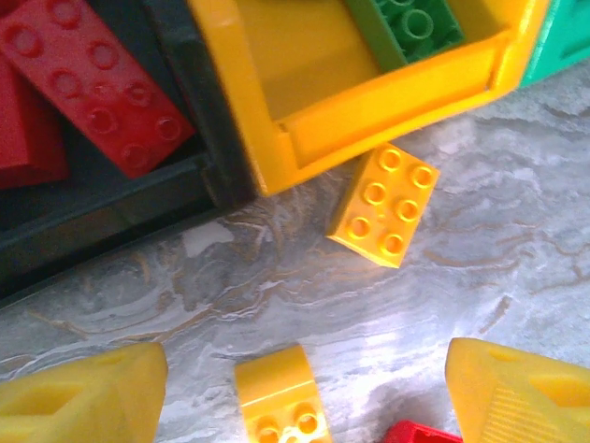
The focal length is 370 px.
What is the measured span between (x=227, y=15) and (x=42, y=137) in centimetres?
9.3

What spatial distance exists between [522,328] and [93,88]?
0.220 metres

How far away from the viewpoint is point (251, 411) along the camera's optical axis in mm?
146

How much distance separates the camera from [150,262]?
161 millimetres

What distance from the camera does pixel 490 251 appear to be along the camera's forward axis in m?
0.184

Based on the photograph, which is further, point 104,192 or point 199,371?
point 199,371

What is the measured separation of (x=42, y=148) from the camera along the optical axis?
13.6cm

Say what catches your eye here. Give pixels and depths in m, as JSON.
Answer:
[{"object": "black bin", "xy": [108, 227], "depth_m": 0.124}]

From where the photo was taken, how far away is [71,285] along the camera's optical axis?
0.156m

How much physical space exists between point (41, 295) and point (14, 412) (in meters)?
0.108

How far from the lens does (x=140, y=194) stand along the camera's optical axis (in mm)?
121

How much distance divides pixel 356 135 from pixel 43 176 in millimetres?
122

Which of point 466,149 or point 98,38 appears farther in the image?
point 466,149

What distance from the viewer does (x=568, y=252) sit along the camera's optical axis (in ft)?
0.623

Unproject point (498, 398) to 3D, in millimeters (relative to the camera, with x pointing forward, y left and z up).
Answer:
(68, -39, -34)

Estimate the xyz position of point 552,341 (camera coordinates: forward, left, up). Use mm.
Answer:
(186, -133, -62)

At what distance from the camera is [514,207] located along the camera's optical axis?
18.7 cm
